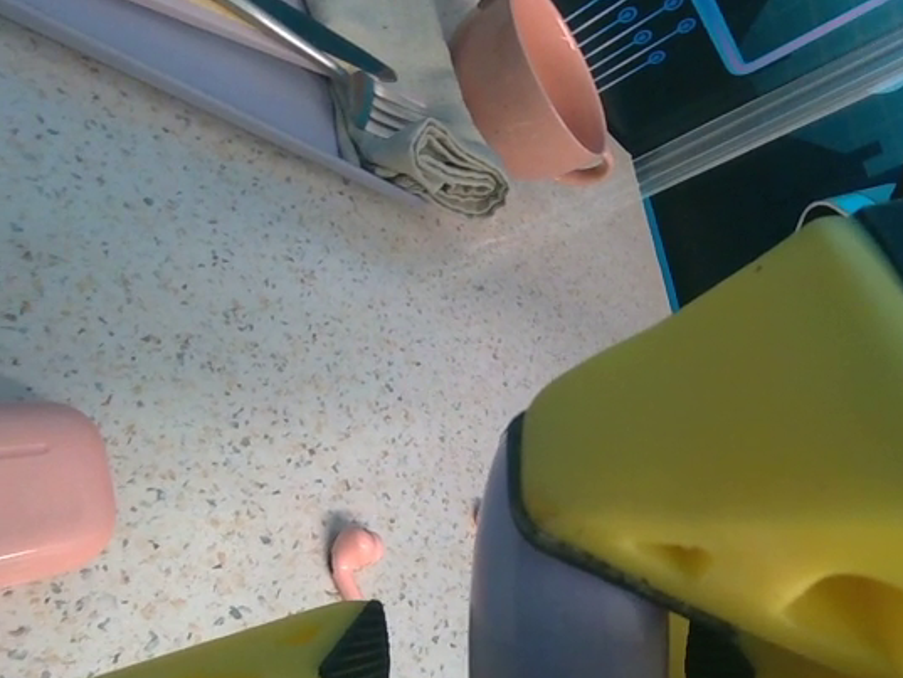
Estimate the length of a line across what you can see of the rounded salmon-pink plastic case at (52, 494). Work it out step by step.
Real span: about 4.2 cm
Endpoints: (52, 404), (52, 574)
Span in the image = 574 - 404 = 170 px
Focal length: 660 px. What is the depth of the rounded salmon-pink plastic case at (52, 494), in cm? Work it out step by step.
Distance from the camera = focal length * real span / span in the image = 660 * 4.2 / 170 = 16.3 cm
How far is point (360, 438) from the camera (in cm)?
27.9
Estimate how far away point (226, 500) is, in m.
0.218
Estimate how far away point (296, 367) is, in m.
0.261
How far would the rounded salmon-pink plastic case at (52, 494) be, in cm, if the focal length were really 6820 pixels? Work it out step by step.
Distance from the camera = focal length * real span / span in the image = 6820 * 4.2 / 170 = 168.5 cm
